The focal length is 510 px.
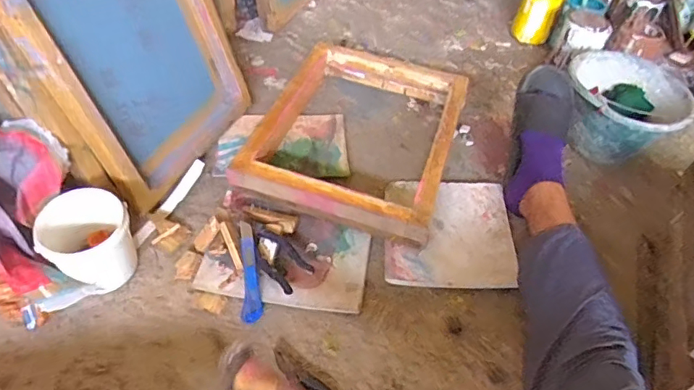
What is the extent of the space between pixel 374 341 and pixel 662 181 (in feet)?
2.36

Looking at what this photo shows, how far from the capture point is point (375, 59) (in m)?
1.11

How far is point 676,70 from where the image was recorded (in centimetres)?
123.0

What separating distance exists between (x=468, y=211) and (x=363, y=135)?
27.6cm

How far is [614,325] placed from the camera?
0.67 metres

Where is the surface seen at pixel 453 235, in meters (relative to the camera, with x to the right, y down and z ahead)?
(0.191, 0.072, 0.910)

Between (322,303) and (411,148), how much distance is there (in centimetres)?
40.1

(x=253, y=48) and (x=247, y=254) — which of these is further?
(x=253, y=48)

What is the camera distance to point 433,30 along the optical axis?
132.2 centimetres

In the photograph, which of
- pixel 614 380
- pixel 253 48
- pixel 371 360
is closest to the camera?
pixel 614 380

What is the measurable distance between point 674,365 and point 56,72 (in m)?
0.91

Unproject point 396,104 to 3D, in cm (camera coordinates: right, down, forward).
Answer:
(11.2, -20.5, 114.1)

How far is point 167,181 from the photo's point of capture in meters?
0.90

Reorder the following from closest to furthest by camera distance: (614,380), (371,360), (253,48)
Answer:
(614,380) < (371,360) < (253,48)

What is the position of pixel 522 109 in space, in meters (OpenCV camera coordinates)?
(0.330, -0.161, 0.952)

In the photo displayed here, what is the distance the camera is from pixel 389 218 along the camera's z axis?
83.4 centimetres

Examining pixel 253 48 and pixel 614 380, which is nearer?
pixel 614 380

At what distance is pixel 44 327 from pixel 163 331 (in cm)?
17.2

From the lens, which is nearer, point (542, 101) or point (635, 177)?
point (542, 101)

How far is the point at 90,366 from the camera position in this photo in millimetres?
720

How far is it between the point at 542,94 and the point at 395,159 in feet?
0.98

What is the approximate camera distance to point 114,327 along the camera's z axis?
0.76m

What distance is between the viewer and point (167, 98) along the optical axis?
928mm
